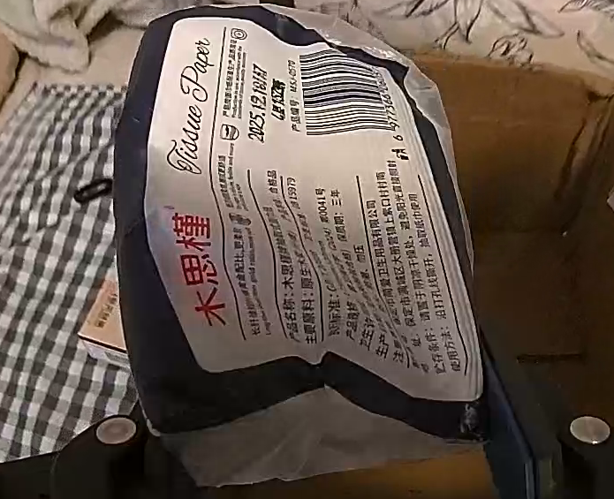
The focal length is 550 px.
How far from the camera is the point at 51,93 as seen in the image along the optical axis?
53.8 centimetres

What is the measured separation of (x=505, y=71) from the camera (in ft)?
0.936

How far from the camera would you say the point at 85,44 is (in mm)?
570

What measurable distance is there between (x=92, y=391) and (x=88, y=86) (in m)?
0.350

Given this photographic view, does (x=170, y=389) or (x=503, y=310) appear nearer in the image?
(x=170, y=389)

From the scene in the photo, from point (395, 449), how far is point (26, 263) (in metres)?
0.381

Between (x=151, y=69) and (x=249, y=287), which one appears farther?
(x=151, y=69)

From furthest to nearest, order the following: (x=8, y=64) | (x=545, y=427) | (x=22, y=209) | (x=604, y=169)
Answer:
(x=8, y=64) > (x=22, y=209) > (x=604, y=169) > (x=545, y=427)

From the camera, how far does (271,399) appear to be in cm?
9.0

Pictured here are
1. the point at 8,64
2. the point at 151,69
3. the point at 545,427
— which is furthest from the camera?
the point at 8,64

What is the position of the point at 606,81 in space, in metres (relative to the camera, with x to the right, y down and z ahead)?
(0.177, -0.097, 0.277)

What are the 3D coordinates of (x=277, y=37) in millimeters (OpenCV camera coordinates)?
(-8, -55, 136)

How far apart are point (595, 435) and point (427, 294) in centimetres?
4.4

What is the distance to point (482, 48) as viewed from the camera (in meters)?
0.484

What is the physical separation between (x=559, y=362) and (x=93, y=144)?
0.434 meters

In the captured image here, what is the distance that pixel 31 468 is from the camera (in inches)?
3.03

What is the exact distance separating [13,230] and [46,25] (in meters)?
0.256

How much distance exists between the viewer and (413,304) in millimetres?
104

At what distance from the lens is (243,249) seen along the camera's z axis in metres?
0.099

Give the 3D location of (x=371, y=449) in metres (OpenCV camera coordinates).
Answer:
(0.012, 0.040, 0.103)

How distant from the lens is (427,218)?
0.115 metres

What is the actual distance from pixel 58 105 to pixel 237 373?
0.527 metres

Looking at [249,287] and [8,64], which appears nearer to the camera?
[249,287]
